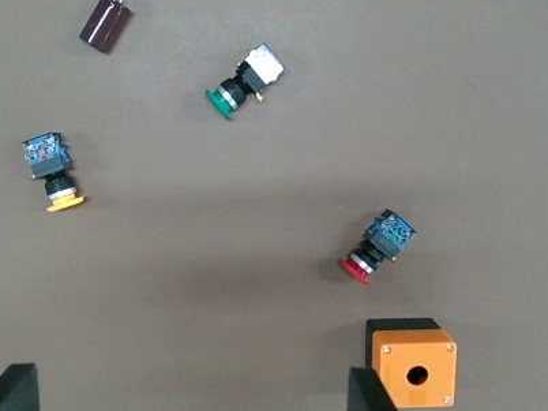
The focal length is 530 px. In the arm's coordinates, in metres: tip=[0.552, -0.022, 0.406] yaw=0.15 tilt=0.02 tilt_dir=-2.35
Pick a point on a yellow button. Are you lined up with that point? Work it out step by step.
Yellow button: pixel (53, 169)
Spot straight below the gripper: (226, 192)
Error right in the image ~ -0.174 m
Error up in the image ~ 0.029 m
Image right, in the arm's axes = (cos(yaw), sin(yaw)) = (cos(0.15), sin(0.15)) = (0.989, 0.149)
Image up, in the arm's axes = (-sin(yaw), cos(yaw)) = (-0.149, 0.989)
Move = error right * image right + error up * image up = -0.174 * (0.989, 0.149) + 0.029 * (-0.149, 0.989) = (-0.176, 0.003) m
New position = tip + move = (0.552, -0.022) + (-0.176, 0.003) = (0.376, -0.019) m
Length of the move = sqrt((-0.176)**2 + 0.003**2) = 0.176 m
Lined up (within 0.02 m)? 0.176 >= 0.02, so no
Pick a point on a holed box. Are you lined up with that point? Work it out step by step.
Holed box: pixel (413, 363)
Spot straight below the gripper: (226, 192)
Error right in the image ~ 0.190 m
Error up in the image ~ -0.170 m
Image right, in the arm's axes = (cos(yaw), sin(yaw)) = (cos(0.15), sin(0.15)) = (0.989, 0.149)
Image up, in the arm's axes = (-sin(yaw), cos(yaw)) = (-0.149, 0.989)
Move = error right * image right + error up * image up = 0.190 * (0.989, 0.149) + (-0.170) * (-0.149, 0.989) = (0.213, -0.140) m
New position = tip + move = (0.552, -0.022) + (0.213, -0.140) = (0.765, -0.162) m
Length of the move = sqrt(0.213**2 + (-0.140)**2) = 0.255 m
Lined up (within 0.02 m)? 0.255 >= 0.02, so no
